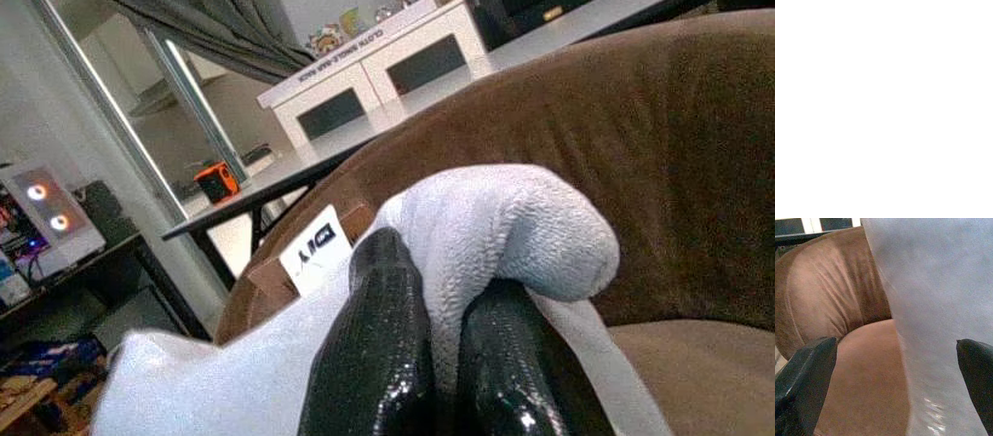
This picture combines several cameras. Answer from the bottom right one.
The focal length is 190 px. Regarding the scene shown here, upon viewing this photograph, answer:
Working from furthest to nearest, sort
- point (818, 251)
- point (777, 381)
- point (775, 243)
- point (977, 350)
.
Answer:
point (775, 243), point (818, 251), point (977, 350), point (777, 381)

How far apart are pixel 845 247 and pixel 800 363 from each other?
0.68 m

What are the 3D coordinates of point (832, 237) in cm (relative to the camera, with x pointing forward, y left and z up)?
(67.5, 18.8, 32.9)

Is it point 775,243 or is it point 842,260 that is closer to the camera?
point 842,260

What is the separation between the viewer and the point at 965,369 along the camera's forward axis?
94mm

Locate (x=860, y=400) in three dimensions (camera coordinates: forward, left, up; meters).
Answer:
(0.400, 0.051, -0.160)

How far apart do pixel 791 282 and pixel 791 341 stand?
16.2 cm

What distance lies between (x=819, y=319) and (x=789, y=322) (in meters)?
0.09

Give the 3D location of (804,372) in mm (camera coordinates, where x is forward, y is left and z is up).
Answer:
(67, 29, -16)

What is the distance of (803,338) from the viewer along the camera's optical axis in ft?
1.65

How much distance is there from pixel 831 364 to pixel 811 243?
2.148 ft

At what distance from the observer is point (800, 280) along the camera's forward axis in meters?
0.52

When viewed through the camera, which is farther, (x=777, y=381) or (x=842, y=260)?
(x=842, y=260)

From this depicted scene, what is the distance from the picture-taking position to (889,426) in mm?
356

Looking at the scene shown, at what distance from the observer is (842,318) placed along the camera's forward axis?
2.133 ft

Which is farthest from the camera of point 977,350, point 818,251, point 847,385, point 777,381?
point 818,251

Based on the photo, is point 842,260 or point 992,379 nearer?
point 992,379

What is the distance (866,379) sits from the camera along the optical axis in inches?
17.27

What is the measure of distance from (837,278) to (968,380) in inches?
23.91

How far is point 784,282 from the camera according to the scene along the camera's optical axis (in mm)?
494

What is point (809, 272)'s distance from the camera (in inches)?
21.85

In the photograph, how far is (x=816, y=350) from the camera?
0.250 feet

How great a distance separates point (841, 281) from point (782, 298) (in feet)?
0.72
